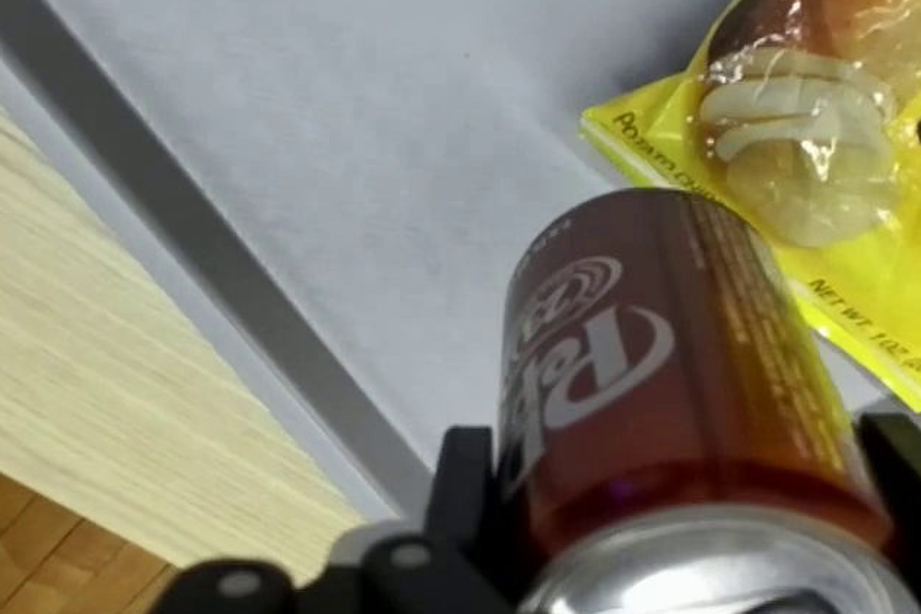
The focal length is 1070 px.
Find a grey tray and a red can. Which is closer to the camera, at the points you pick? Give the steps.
Grey tray: at (298, 38), depth ≈ 26.6 cm
Red can: at (680, 468), depth ≈ 13.0 cm
Compare the depths: 13.0 < 26.6
Closer to the camera: red can
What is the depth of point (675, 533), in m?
0.12
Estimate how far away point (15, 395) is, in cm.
32.7
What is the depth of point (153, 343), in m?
0.32
